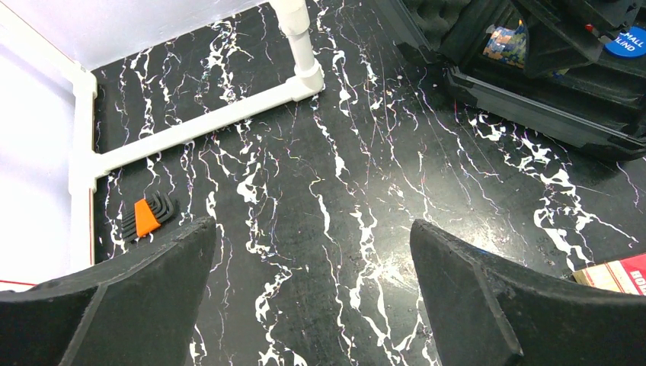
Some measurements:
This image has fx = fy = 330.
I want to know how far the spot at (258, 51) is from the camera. Approximately 53.3 cm
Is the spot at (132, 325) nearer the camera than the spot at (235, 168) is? Yes
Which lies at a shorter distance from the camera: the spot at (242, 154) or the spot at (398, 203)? The spot at (398, 203)
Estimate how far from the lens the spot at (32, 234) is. Approximately 43.9 cm
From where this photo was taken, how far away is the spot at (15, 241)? Approximately 41.7 cm
